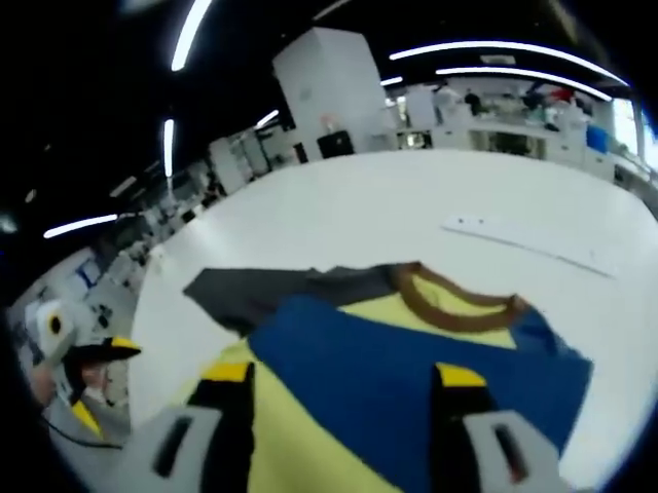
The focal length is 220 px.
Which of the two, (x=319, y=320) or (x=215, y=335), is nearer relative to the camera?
(x=319, y=320)

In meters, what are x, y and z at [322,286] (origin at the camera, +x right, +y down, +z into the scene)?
(-0.021, 0.025, 0.266)

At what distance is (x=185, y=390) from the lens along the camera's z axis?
7.20 inches

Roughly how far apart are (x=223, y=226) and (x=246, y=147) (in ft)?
18.269

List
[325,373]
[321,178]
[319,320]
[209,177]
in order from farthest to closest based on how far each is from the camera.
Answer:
1. [209,177]
2. [321,178]
3. [319,320]
4. [325,373]

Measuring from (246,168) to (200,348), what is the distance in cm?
603.8

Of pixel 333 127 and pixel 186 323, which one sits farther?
pixel 333 127

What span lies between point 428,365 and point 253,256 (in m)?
0.372

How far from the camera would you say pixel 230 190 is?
16.110ft

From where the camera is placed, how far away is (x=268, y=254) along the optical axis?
0.398 m

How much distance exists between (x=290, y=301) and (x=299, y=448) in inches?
6.80

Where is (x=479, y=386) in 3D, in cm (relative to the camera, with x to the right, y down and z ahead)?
(6.5, 5.6, 7.2)

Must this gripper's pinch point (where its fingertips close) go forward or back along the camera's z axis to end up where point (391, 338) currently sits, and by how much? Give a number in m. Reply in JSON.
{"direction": "forward", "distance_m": 0.052}

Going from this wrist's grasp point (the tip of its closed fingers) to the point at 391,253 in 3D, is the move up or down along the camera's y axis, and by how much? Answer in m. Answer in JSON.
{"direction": "up", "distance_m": 0.072}

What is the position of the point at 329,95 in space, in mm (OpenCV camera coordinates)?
(-119, -2066, 2000)

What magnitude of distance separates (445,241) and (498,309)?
0.441ft

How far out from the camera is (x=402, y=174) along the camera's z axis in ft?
1.879

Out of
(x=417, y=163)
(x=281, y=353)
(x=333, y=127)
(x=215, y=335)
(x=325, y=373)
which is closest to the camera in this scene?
(x=325, y=373)

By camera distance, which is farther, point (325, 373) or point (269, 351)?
point (269, 351)

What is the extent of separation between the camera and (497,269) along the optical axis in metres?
0.202

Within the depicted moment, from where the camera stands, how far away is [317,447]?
0.118m

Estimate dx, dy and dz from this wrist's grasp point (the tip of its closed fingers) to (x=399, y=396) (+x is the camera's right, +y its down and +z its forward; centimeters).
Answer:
(3.3, 4.3, 0.7)

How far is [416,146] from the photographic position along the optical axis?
2.366m

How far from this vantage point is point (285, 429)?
0.134 m

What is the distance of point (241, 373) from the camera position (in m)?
0.088

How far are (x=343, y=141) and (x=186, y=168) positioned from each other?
432.8 centimetres

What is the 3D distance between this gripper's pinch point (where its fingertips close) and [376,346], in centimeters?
5.7
